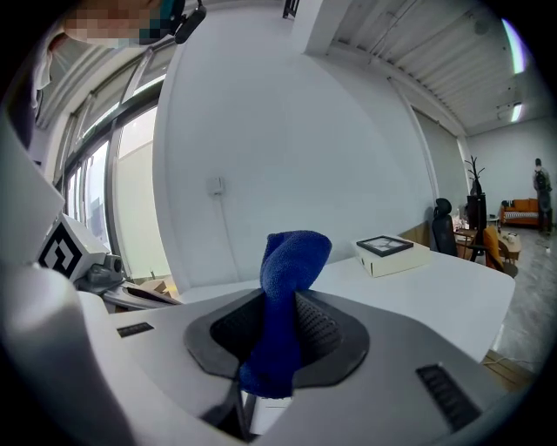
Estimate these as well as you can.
The actual distance between pixel 215,256 and the blue cloth at pixel 285,288 is close to 63 centimetres.
The distance between the lens and the blue cloth at pixel 285,288 is 10 centimetres.
With pixel 317,248 set to zero depth, pixel 368,131 sits at 58 centimetres.
